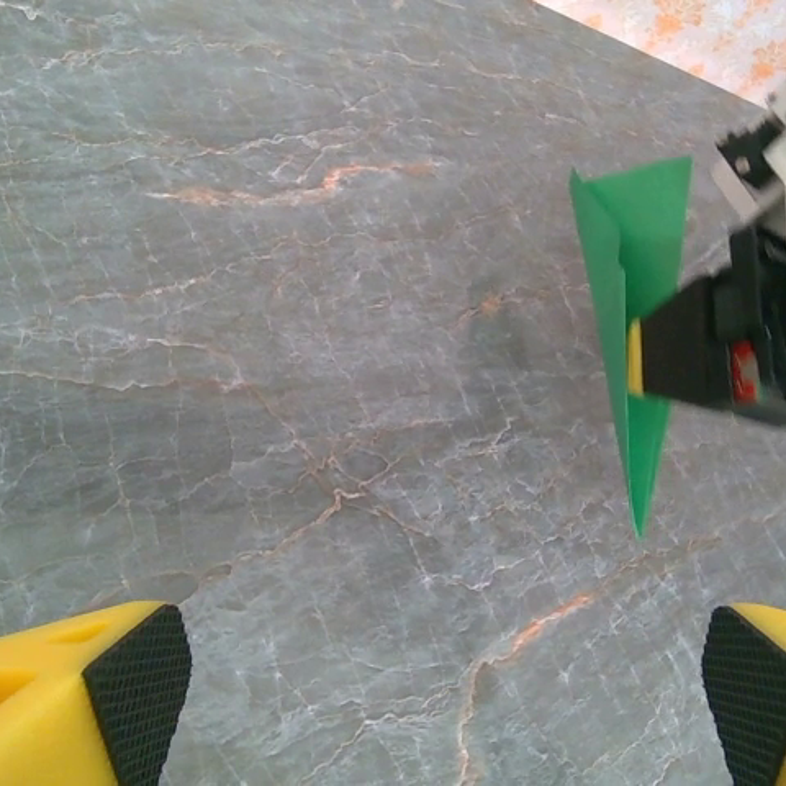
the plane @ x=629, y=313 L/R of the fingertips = Right.
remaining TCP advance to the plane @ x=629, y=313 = 24.0 centimeters.
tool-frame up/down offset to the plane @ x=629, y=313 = 3.2 centimeters down.
